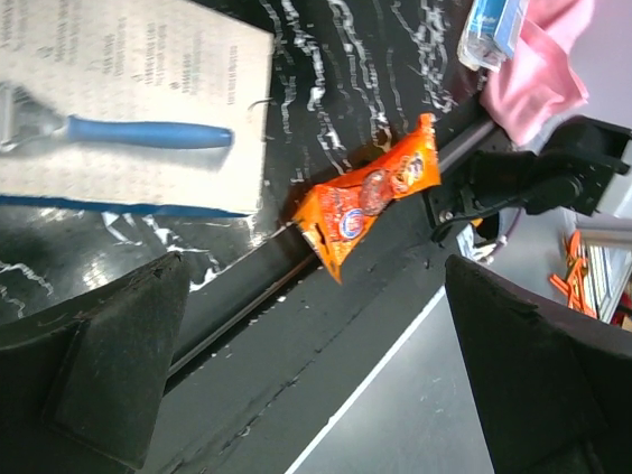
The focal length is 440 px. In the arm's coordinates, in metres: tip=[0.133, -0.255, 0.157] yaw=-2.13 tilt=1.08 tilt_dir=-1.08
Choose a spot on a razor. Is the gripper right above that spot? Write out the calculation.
Razor: pixel (11, 118)
Spot straight below the gripper: (147, 240)
Gap right in the picture ≈ -0.072 m
Gap up in the picture ≈ 0.056 m
Picture right, in the arm's axes = (cos(yaw), sin(yaw)) = (cos(-2.13), sin(-2.13)) = (-0.531, -0.848)
Picture up, in the arm's axes = (-sin(yaw), cos(yaw)) = (0.848, -0.531)
Move = gap right × picture right + gap up × picture up = -0.072 × (-0.531, -0.848) + 0.056 × (0.848, -0.531) = (0.086, 0.031) m
Target = tip + move = (0.133, -0.255) + (0.086, 0.031) = (0.219, -0.224) m
Length of the move = √(0.086² + 0.031²) = 0.091 m
Lined up (within 0.02 m)? 0.091 ≥ 0.02, so no
